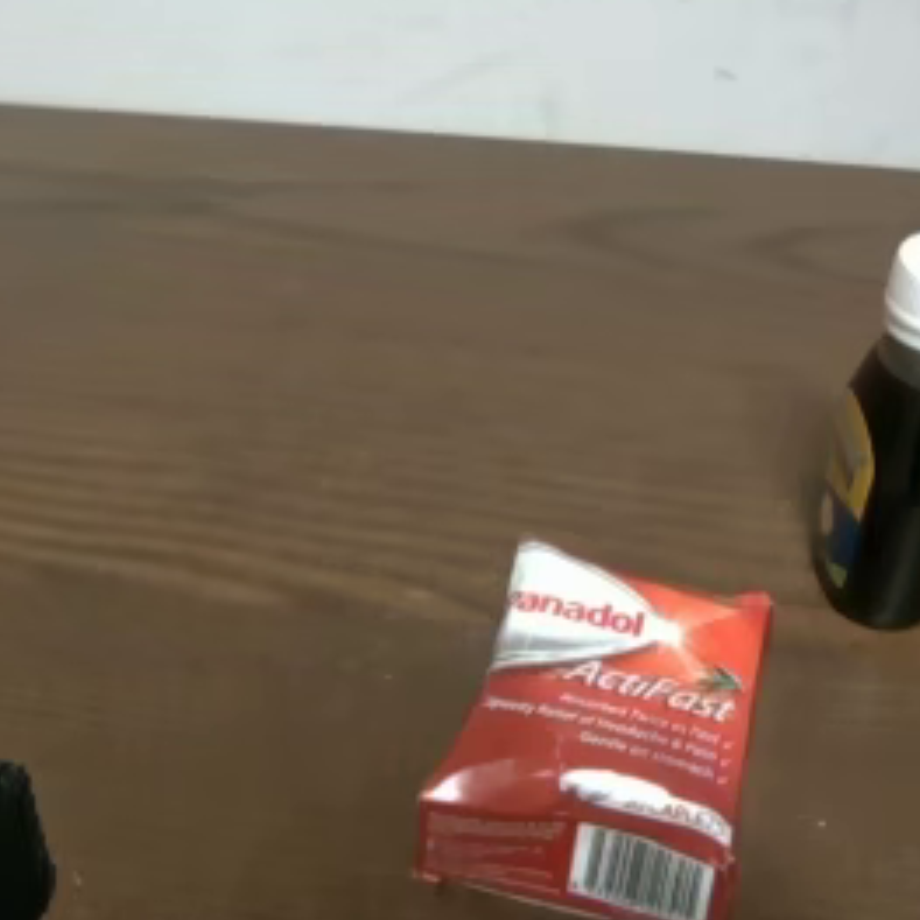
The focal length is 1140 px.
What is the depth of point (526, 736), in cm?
25.2
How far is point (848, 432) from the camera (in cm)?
31.0
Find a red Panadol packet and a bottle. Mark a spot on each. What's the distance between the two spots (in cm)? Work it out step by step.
Red Panadol packet: pixel (582, 799), depth ≈ 24.1 cm
Bottle: pixel (907, 446), depth ≈ 29.0 cm
Difference across the image ≈ 11.2 cm
Depth difference = 29.0 - 24.1 = 4.9 cm
Total distance = √(difference across the image² + depth difference²) = √(11.2² + 4.9²) = 12.2 cm
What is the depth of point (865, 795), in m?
0.285
